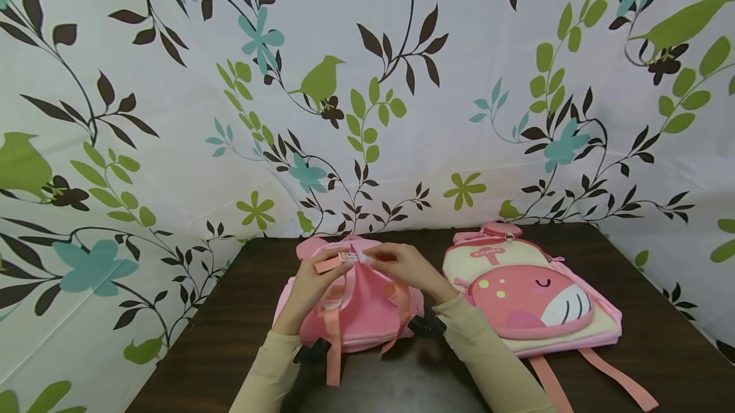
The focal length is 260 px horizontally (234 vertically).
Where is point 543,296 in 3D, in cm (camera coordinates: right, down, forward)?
(31.1, 18.0, 47.5)

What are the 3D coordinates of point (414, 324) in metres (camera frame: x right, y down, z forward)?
(0.068, 0.206, 0.415)

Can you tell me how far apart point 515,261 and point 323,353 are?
44.3cm

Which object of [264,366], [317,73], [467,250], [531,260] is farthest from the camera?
[467,250]

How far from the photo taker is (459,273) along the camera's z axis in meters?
0.568

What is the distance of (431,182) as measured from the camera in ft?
2.006

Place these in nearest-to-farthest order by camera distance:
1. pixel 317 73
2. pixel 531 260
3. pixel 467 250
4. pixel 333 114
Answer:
pixel 317 73 → pixel 333 114 → pixel 531 260 → pixel 467 250

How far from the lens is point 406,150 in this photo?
1.781ft

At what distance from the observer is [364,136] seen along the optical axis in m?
0.523

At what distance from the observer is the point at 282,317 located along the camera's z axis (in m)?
0.412

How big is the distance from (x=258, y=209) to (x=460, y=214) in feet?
1.777

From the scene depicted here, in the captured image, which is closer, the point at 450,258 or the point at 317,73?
the point at 317,73

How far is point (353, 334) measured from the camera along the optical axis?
47.8 centimetres

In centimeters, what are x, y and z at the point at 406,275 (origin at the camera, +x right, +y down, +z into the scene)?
(5.8, 12.5, 42.9)

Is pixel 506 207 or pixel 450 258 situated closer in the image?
pixel 450 258

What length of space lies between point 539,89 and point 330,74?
1.210ft

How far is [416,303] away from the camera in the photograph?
1.690 feet

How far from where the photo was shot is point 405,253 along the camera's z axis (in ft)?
1.474

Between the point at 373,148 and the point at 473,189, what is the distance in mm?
275

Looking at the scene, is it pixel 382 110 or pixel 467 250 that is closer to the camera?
pixel 382 110

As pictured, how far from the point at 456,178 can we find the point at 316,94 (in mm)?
360

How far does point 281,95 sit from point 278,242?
0.518 meters

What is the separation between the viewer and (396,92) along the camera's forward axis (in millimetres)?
465
